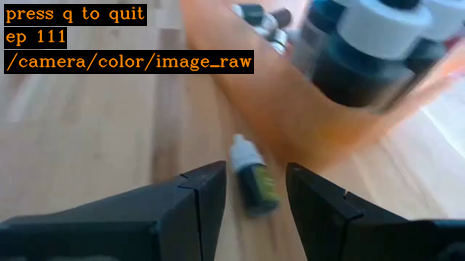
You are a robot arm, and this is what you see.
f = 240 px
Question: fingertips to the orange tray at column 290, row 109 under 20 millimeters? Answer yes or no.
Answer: no

